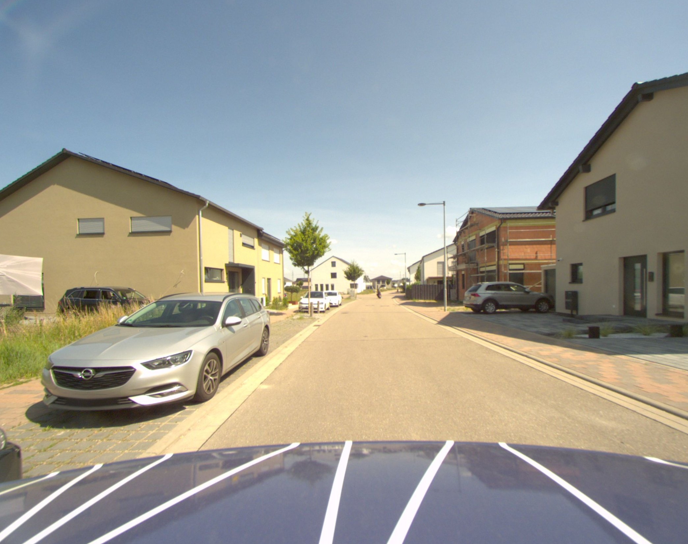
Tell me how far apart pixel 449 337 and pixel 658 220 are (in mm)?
7392

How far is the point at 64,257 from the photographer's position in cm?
1645

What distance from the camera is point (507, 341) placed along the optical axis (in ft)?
27.3

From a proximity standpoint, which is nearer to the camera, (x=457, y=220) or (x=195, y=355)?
(x=195, y=355)

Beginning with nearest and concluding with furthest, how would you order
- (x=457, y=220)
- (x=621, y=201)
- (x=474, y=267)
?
(x=621, y=201) < (x=474, y=267) < (x=457, y=220)

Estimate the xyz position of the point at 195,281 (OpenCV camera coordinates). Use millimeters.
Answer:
(-7708, 556, 15734)

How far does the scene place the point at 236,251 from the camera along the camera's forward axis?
20.3m

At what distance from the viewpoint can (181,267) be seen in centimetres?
1580

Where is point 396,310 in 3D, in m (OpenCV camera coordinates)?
(3.71, 2.76, 20.82)

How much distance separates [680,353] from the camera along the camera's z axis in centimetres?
614

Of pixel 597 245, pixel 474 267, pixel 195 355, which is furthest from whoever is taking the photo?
pixel 474 267

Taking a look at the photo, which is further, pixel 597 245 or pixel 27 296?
pixel 27 296

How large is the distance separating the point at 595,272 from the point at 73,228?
82.0ft

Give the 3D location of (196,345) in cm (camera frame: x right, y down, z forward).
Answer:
(-205, 104, 417)

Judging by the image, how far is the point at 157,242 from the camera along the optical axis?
629 inches

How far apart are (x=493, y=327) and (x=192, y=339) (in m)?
10.1

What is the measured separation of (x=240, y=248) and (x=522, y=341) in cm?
1805

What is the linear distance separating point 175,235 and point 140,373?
14454 mm

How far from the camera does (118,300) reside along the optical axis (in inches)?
529

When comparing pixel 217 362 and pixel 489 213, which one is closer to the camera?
pixel 217 362

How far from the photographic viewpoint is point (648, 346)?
22.8 feet

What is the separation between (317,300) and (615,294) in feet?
49.1

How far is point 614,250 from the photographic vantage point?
10857 millimetres
